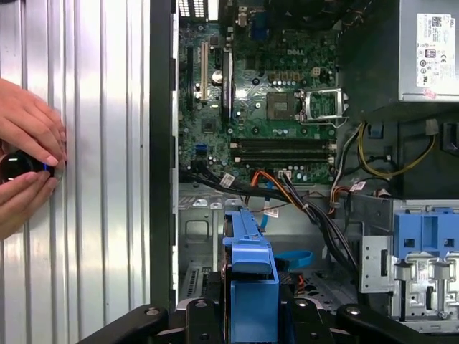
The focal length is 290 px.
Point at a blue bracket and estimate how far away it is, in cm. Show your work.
Pixel: (254, 272)
Endpoints: (231, 278), (276, 274)
Span in pixels = sqrt((276 - 231)**2 + (278 - 274)**2) = 45 px
True span ~ 2.0 cm
Distance from the camera = focal length * true span / span in pixels = 290 * 2.0 / 45 = 12.9 cm
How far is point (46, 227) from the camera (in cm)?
44.0
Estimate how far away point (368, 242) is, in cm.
29.6
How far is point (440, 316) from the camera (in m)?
0.301
